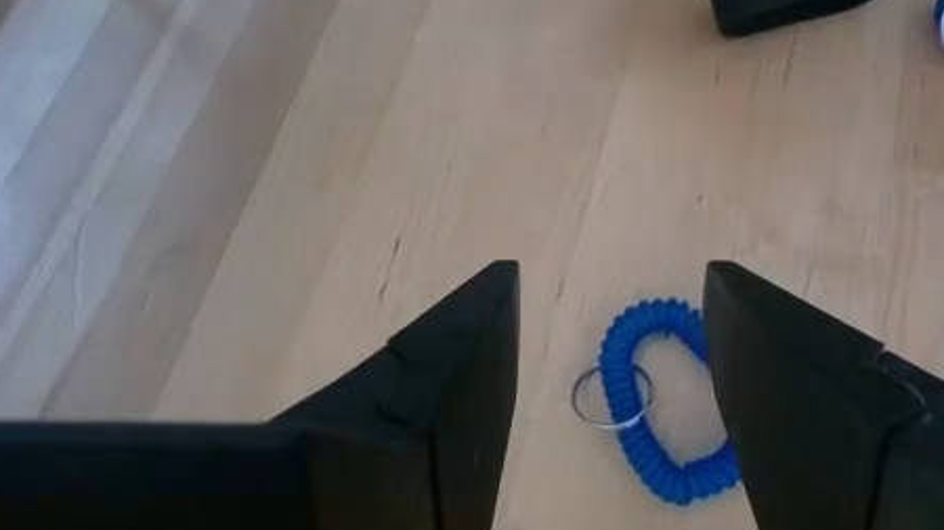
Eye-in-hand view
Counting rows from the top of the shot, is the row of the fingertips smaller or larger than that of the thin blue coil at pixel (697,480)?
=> smaller
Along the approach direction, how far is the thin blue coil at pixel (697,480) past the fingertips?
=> 5.1 cm
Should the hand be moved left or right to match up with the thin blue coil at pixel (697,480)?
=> right
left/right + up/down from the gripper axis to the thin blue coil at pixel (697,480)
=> right 3.2 cm, down 8.9 cm
